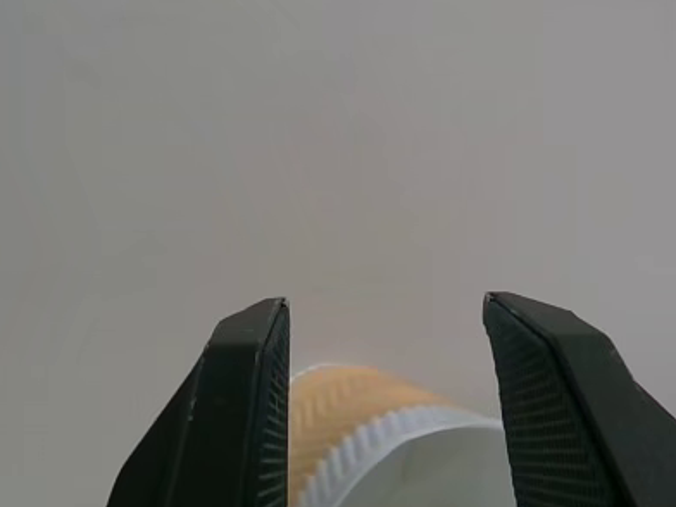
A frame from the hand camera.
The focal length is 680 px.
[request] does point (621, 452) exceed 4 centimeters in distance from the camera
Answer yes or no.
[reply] yes
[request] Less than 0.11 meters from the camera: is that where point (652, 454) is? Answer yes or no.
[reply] yes
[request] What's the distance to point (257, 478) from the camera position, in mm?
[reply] Approximately 65 millimeters.
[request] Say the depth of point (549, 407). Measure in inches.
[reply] Its depth is about 3.0 inches.
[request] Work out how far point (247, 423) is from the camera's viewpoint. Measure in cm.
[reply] Approximately 6.8 centimeters.
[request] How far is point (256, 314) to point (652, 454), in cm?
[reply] Roughly 5.0 centimeters.
